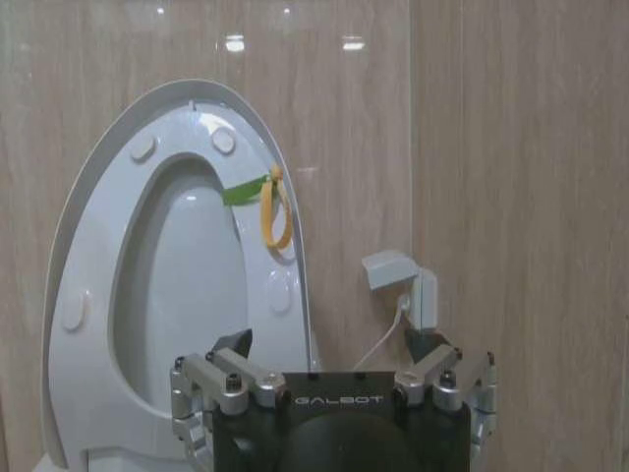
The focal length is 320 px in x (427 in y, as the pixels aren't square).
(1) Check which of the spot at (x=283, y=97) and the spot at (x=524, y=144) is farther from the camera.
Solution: spot at (x=283, y=97)
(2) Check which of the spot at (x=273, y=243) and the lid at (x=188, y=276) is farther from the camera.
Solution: lid at (x=188, y=276)
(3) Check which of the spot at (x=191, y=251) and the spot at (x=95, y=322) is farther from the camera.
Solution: spot at (x=191, y=251)
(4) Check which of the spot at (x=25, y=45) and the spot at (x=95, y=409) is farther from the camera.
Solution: spot at (x=25, y=45)
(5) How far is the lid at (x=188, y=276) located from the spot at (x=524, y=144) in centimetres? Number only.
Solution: 52.3
